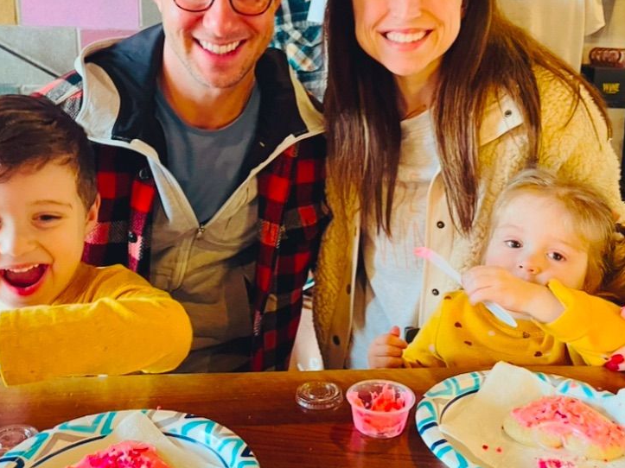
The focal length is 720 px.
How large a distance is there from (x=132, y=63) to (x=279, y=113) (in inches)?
14.2

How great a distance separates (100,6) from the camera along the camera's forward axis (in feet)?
10.4

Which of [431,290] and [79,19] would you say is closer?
[431,290]

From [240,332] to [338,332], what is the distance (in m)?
0.26

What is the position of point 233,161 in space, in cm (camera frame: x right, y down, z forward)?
(-19, -17, 171)

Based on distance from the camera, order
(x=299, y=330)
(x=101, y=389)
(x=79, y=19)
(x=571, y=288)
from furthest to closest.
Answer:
(x=79, y=19), (x=299, y=330), (x=571, y=288), (x=101, y=389)

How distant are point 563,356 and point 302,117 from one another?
79 centimetres

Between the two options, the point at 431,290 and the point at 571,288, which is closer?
the point at 571,288

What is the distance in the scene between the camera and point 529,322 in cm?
146

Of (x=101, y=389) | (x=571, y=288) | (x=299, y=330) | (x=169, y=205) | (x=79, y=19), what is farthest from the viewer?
(x=79, y=19)

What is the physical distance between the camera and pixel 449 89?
166 centimetres

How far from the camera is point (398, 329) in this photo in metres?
1.52

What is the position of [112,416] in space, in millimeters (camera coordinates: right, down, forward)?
(-278, 254, 1019)

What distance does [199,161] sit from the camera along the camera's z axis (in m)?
1.69

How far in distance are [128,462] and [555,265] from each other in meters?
0.92

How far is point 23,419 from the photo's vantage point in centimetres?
104

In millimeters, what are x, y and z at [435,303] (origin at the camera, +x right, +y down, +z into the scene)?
(295, 166, 1730)

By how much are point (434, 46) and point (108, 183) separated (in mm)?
800

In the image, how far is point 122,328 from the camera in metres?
1.14

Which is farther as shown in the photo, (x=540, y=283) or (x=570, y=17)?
(x=570, y=17)

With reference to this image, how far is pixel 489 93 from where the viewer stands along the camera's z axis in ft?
5.50

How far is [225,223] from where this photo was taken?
67.1 inches

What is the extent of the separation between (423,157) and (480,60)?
0.27m
